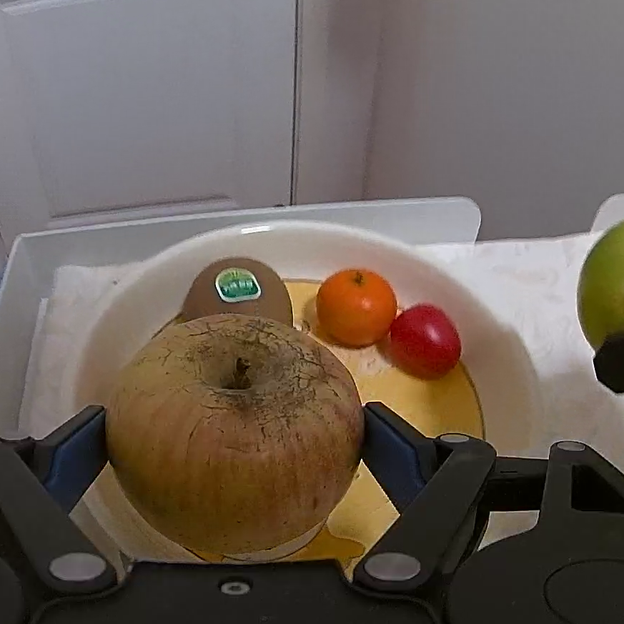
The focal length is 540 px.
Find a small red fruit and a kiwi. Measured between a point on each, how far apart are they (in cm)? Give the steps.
Small red fruit: pixel (426, 341), depth ≈ 22.6 cm
Kiwi: pixel (238, 292), depth ≈ 22.5 cm
Offset across the image ≈ 8.6 cm
Depth offset = 22.6 − 22.5 = 0.1 cm
Total distance = √(offset across the image² + depth offset²) = √(8.6² + 0.1²) = 8.6 cm
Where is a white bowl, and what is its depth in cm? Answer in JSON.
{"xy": [501, 362], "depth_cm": 21.5}
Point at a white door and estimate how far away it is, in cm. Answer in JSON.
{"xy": [136, 12], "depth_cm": 93.3}
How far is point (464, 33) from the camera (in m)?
0.711
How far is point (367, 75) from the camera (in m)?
1.089
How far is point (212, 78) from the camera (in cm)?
105.5
